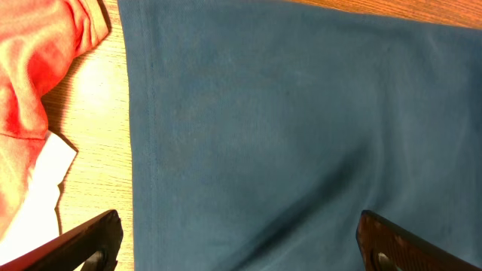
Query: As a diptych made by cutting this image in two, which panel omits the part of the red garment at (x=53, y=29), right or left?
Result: Right
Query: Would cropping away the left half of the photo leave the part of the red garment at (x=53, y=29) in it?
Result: No
